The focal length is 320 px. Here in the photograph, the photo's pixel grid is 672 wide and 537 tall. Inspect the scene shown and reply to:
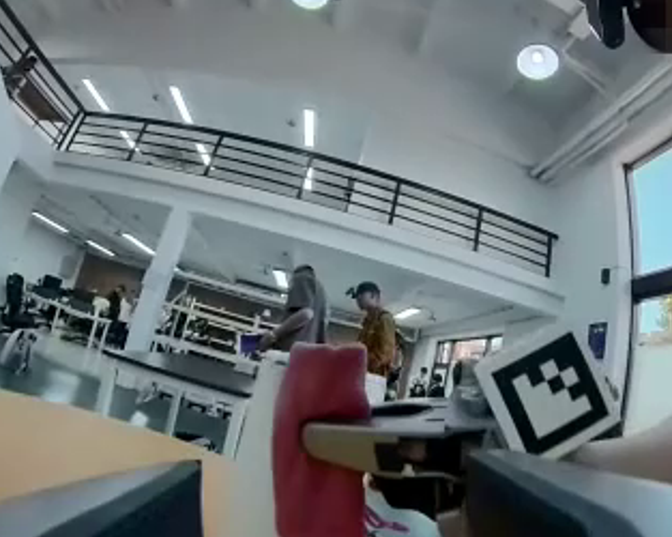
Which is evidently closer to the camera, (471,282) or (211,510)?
(211,510)

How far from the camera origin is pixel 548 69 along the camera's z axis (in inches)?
132.25

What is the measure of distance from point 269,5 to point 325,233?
4.46m

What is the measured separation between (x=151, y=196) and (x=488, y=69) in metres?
5.68

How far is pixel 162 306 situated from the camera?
373.9 cm

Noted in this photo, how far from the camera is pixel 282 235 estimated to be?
13.347ft

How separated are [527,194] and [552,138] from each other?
4.661 ft

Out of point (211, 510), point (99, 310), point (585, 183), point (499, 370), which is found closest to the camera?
point (499, 370)

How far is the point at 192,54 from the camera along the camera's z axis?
4900 mm

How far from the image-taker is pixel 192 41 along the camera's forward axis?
4903 mm

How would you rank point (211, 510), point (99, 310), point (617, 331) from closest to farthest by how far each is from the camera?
point (211, 510) → point (617, 331) → point (99, 310)

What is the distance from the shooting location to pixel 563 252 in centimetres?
438.7

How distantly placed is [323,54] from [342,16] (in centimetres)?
76.3

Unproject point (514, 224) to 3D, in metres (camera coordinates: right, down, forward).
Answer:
(2.793, -0.731, 4.733)

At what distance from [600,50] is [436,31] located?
2493 millimetres

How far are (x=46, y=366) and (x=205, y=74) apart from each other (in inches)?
196.06

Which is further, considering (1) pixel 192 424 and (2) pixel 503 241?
(2) pixel 503 241

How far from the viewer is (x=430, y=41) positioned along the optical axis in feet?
15.83

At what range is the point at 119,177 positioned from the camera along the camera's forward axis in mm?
3952

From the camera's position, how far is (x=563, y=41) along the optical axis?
3.30 metres

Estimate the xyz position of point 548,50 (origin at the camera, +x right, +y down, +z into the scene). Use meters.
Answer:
(2.550, -2.712, 3.174)

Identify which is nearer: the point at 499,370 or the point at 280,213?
the point at 499,370

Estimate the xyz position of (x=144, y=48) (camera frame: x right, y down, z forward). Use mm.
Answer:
(-3406, -4035, 4828)
